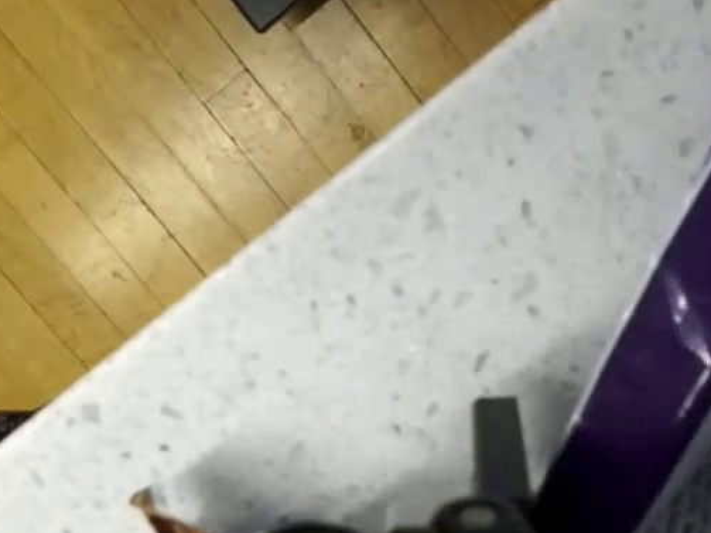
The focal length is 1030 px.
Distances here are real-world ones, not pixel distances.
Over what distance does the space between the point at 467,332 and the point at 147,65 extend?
93.4 centimetres

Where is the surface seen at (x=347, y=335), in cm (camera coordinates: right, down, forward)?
(-0.1, 1.2, 18.1)

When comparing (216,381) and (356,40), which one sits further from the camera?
(356,40)

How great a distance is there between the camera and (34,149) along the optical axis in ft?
3.609

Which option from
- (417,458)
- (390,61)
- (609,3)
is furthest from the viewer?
(390,61)

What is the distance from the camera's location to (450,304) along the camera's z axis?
17.6 cm

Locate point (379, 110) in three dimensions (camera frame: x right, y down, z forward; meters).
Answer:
(0.026, -0.152, 1.032)

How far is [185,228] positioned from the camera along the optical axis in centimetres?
109.2

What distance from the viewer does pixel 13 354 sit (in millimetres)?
1156

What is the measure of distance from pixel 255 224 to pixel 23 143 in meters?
0.247

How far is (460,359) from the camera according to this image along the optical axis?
7.01 inches

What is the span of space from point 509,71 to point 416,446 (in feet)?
0.219

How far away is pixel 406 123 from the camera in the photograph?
17.2cm

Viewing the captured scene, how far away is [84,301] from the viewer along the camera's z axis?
1.128 meters

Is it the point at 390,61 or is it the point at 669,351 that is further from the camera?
the point at 390,61

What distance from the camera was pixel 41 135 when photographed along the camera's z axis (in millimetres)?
1096

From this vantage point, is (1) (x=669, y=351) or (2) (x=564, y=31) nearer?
(1) (x=669, y=351)

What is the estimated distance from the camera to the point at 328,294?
7.07 inches

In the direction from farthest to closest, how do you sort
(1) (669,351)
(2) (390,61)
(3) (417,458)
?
(2) (390,61) > (3) (417,458) > (1) (669,351)

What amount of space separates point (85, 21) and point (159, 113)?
109 mm

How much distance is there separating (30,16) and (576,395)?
39.24 inches

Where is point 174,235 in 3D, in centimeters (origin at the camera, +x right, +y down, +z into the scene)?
(-18.4, -3.0, 109.6)

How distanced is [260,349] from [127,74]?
927 millimetres
